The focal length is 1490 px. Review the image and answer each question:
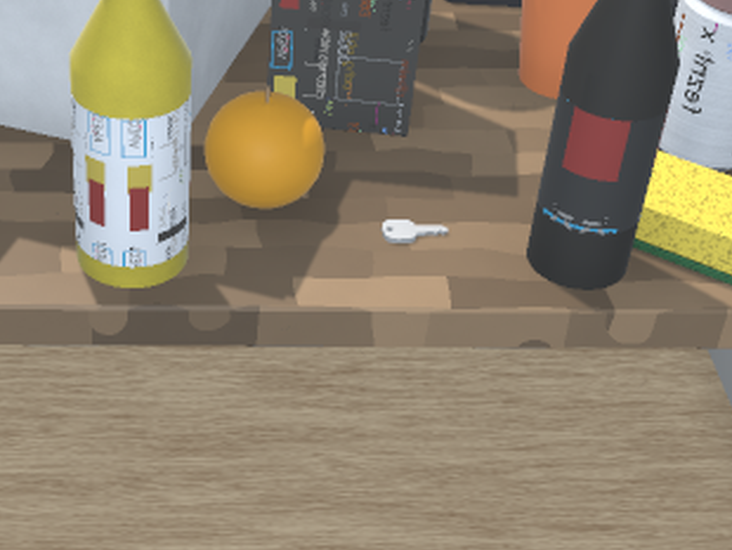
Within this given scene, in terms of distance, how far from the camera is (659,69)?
2.633 feet

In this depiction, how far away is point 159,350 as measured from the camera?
5.959ft

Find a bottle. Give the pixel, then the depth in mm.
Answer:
(612, 102), 808 mm

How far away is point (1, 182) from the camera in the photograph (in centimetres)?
91.6

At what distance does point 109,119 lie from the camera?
0.78m

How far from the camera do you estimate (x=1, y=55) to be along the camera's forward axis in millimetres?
936

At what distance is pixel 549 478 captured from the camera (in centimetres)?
170.7

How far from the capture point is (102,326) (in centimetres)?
83.9

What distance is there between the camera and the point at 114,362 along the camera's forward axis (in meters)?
1.79
